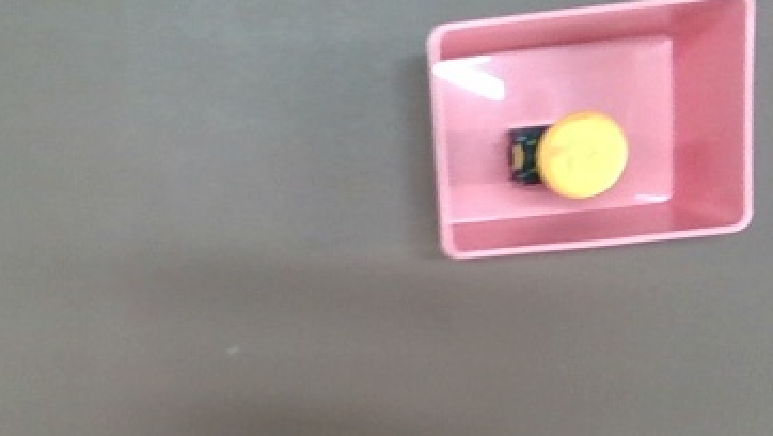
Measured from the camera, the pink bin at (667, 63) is 440 millimeters away.
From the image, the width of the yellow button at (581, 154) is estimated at 39 millimeters.
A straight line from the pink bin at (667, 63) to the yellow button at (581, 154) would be 116 millimeters long.
